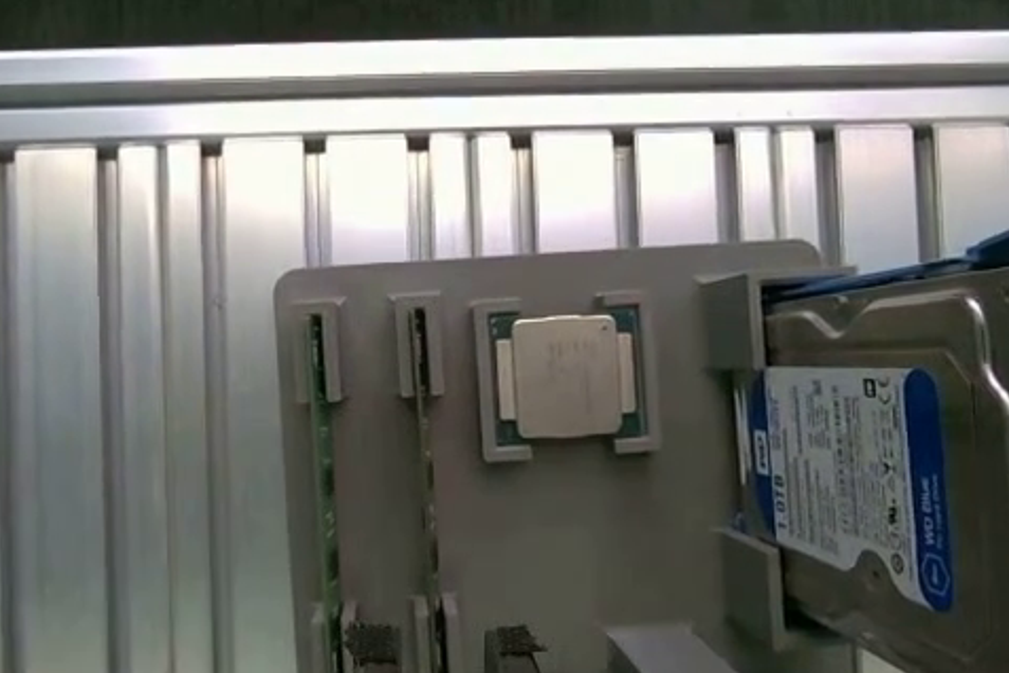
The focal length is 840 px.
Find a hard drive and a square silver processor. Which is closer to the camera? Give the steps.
Hard drive: at (914, 405), depth ≈ 20.3 cm
Square silver processor: at (565, 356), depth ≈ 29.8 cm
Depths: 20.3 < 29.8
Answer: hard drive
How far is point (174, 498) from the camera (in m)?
0.315
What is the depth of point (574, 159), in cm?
32.3
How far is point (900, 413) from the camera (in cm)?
20.9
